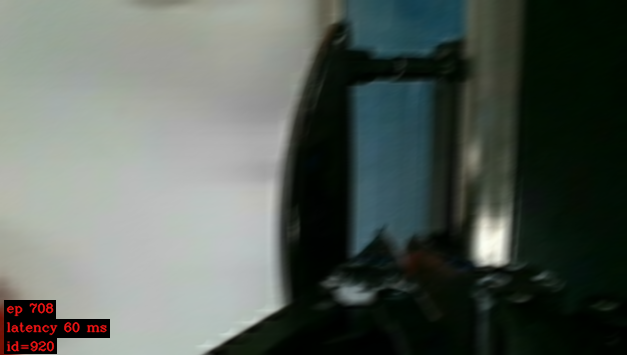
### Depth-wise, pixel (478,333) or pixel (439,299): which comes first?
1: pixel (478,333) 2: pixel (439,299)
1

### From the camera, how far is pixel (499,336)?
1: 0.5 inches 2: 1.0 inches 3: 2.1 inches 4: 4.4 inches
4

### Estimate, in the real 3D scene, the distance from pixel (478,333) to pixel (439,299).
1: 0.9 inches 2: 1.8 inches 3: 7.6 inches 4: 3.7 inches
1

